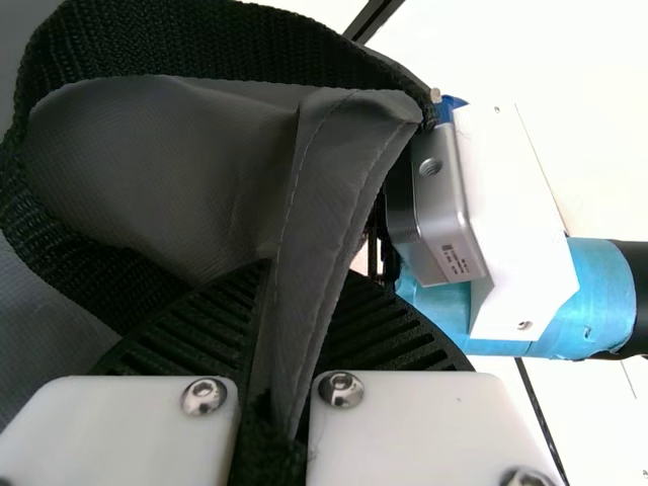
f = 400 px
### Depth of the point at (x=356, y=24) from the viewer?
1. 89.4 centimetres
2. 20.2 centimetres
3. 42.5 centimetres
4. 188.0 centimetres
3.

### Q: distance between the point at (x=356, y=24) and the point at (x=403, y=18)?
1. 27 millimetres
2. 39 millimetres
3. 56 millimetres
3.

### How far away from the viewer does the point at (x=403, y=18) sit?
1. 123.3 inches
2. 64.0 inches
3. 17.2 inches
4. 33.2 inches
3.

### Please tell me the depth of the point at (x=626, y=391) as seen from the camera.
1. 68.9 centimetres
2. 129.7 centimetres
1.

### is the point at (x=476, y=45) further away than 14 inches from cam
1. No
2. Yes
2.

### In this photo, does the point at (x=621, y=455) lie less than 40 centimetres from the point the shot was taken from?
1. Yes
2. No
2.

